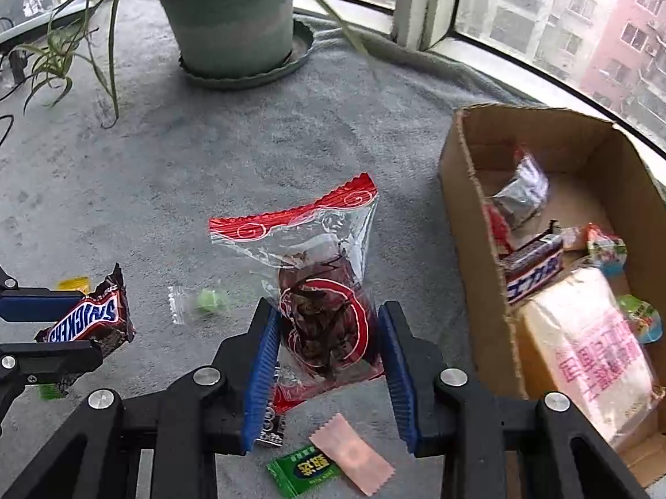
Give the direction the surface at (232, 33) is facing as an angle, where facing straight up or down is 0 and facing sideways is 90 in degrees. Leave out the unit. 84
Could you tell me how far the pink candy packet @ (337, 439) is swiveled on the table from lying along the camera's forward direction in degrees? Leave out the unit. 42
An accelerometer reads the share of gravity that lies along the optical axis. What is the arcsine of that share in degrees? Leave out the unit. 62
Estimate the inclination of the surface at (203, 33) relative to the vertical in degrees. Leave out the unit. 8
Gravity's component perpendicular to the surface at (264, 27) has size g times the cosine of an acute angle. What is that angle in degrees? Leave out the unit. 84
